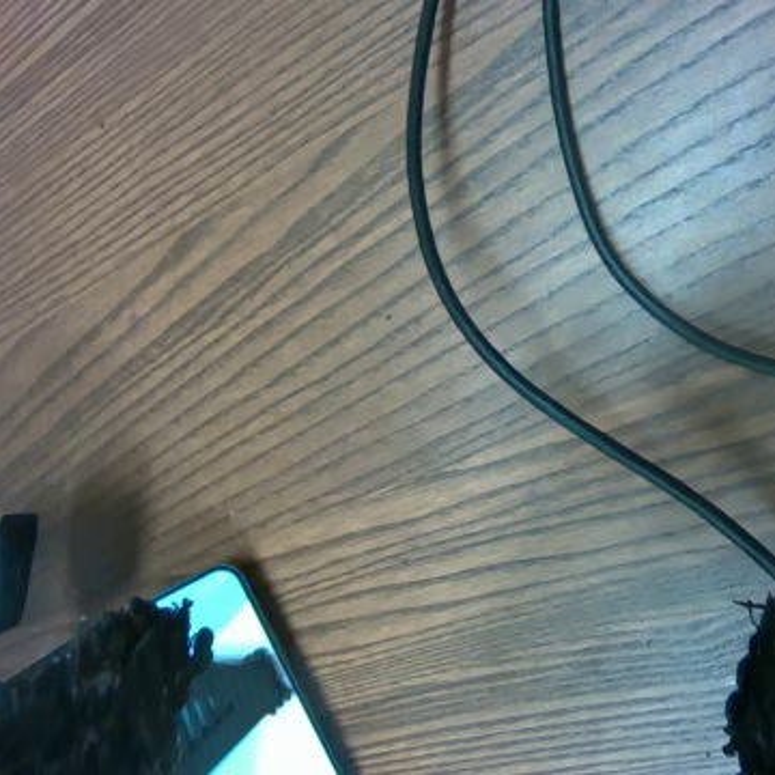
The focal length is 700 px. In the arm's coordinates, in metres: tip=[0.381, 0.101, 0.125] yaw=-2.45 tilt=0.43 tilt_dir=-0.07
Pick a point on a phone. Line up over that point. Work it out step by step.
Phone: pixel (244, 741)
Spot straight below the gripper: (606, 447)
Gap right in the image ≈ -0.140 m
Gap up in the image ≈ -0.132 m
Image right, in the arm's axes = (cos(yaw), sin(yaw)) = (cos(-2.45), sin(-2.45)) = (-0.770, -0.638)
Image up, in the arm's axes = (-sin(yaw), cos(yaw)) = (0.638, -0.770)
Move = gap right × image right + gap up × image up = -0.140 × (-0.770, -0.638) + (-0.132) × (0.638, -0.770) = (0.024, 0.191) m
Target = tip + move = (0.381, 0.101) + (0.024, 0.191) = (0.405, 0.292) m
Distance to move = √(0.024² + 0.191²) = 0.193 m
Lined up already (within 0.02 m)? 0.193 ≥ 0.02, so no
